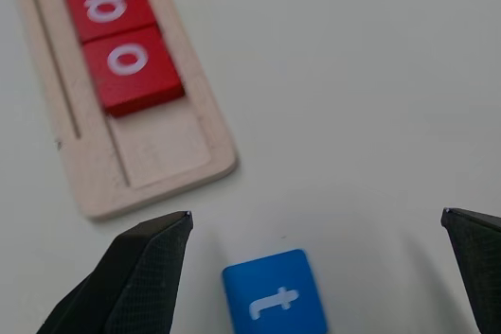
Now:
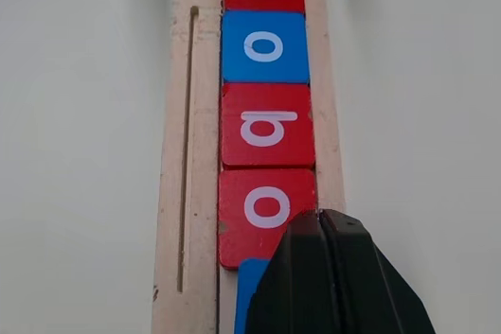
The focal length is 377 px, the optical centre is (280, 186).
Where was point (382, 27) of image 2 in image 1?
out of view
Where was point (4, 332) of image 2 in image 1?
out of view
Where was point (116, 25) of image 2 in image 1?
out of view
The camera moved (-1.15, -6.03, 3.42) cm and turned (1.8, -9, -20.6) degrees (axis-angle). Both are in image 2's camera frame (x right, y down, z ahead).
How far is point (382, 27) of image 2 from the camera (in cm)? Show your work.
Same point in image 1: out of view, so can't triangulate
Depth ≈ 17.3 cm
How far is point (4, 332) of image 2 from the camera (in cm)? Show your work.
Same point in image 1: out of view, so can't triangulate
Depth ≈ 12.1 cm
